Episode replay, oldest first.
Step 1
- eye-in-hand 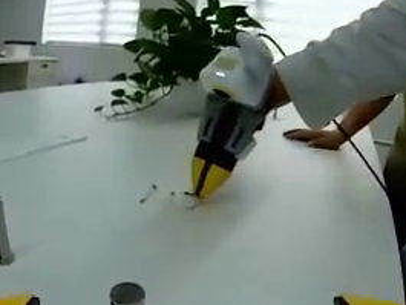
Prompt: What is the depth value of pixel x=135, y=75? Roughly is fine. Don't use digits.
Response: thirty-three inches

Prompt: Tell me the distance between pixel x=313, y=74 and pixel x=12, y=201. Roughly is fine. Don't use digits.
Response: sixteen inches

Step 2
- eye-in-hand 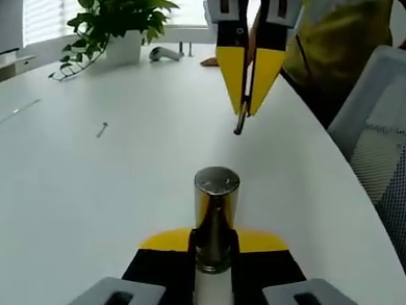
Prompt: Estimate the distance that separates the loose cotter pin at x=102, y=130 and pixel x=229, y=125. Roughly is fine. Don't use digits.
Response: seven inches

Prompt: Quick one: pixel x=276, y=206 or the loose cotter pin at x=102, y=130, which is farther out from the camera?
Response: the loose cotter pin at x=102, y=130

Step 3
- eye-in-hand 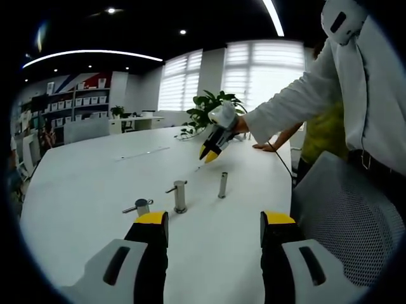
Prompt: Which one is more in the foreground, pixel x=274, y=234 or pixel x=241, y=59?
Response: pixel x=274, y=234

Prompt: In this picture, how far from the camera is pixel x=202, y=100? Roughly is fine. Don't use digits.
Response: thirty-six inches

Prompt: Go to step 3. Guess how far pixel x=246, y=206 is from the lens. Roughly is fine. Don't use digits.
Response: eleven inches

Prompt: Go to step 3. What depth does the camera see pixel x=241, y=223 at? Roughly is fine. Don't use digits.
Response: nine inches

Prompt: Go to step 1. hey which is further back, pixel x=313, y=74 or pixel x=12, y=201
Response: pixel x=313, y=74

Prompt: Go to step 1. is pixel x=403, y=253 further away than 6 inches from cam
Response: yes

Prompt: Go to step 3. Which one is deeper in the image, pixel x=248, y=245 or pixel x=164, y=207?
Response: pixel x=164, y=207

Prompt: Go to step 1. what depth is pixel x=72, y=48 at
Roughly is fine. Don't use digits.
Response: one hundred thirty-eight inches

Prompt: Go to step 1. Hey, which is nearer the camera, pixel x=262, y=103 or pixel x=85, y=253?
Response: pixel x=85, y=253

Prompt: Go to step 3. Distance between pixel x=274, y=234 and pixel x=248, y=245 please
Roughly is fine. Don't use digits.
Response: six inches

